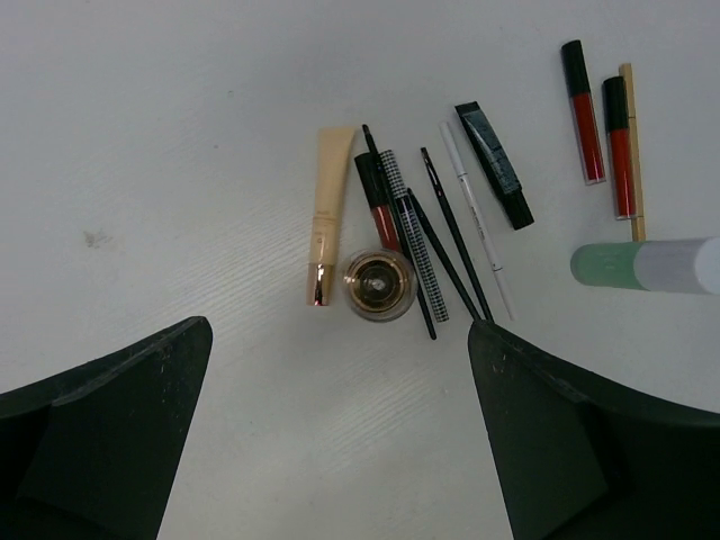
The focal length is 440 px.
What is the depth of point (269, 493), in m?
0.319
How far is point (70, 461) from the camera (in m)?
0.077
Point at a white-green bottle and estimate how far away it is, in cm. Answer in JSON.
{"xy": [673, 264], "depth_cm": 22.5}
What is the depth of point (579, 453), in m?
0.077
